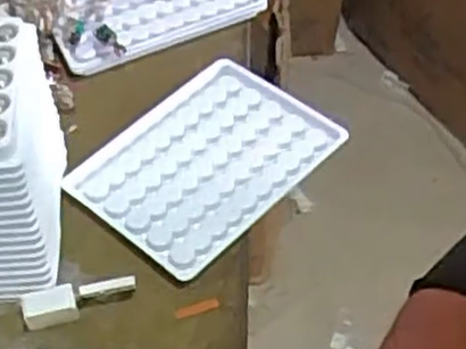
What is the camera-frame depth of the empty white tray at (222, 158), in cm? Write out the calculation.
Edges: (121, 236), (282, 90)
Real span parallel to the image plane ~ 11.9 cm
Span in the image = sqrt((282 - 121)**2 + (236 - 90)**2) = 217 px
Focal length ~ 830 px
Depth = focal length * real span / span in the image = 830 * 11.9 / 217 = 45.5 cm
